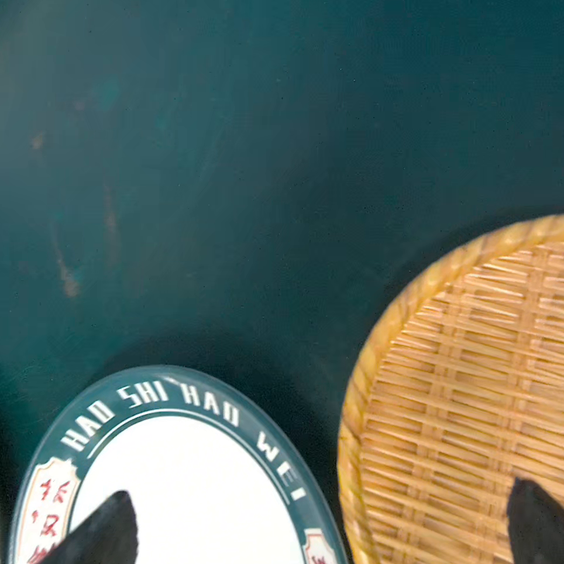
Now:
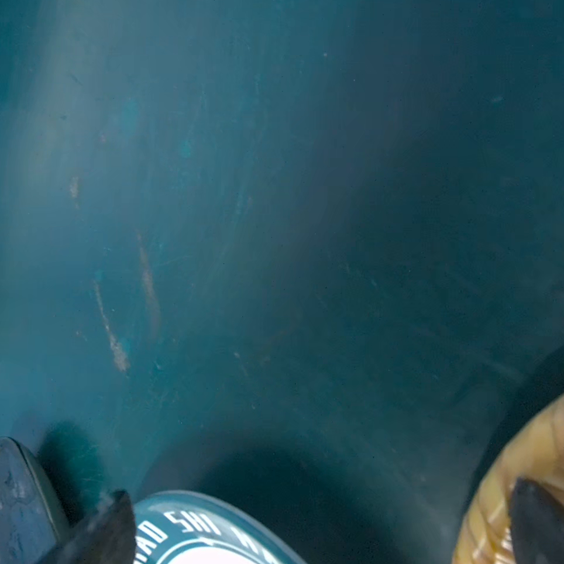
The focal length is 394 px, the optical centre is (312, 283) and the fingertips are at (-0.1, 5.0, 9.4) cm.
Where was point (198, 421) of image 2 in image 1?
[147, 330]
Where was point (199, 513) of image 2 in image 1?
[152, 382]
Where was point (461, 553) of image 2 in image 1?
[349, 400]
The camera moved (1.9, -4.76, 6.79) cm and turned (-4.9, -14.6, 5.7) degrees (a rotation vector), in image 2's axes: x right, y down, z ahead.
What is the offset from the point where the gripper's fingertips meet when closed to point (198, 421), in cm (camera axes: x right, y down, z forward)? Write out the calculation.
In image 1: (147, 330)
Lens distortion: small
Corrected for the turn = (147, 330) rotated by (4.9, 14.6, -5.7) degrees = (260, 304)
Shift in y = 304 - 421 = -117 px
Pixels from centre = 304 - 283 = 21 px
Depth = (focal length × move down - pixels from centre × move ahead) / shift = (394 × (-4.76) - 21 × 6.79) / (-117) = (-1875.44 - 142.59) / (-117) = -2018.03 / (-117) = 17.2 cm
Right of the camera ≈ -5.0 cm
Down from the camera ≈ 5.7 cm
From the fingertips = (right, down, depth) - fingertips = (-5.0, 5.7, 17.2) - (-0.1, 5.0, 9.4) = (-4.9, 0.7, 7.8) cm
Between the fingers? no
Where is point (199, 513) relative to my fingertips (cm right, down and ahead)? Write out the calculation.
In image 1: (152, 382)
Lens distortion: small
Corrected for the turn = (152, 382) rotated by (4.9, 14.6, -5.7) degrees = (270, 351)
Shift in y = 351 - 513 = -162 px
Pixels from centre = 351 - 283 = 68 px
Depth = (focal length × move down - pixels from centre × move ahead) / shift = (394 × (-4.76) - 68 × 6.79) / (-162) = (-1875.44 - 461.72) / (-162) = -2337.16 / (-162) = 14.4 cm
Right of the camera ≈ -4.1 cm
Down from the camera ≈ 7.9 cm
From the fingertips = (right, down, depth) - fingertips = (-4.1, 7.9, 14.4) - (-0.1, 5.0, 9.4) = (-4.0, 2.9, 5.0) cm
Between the fingers? no
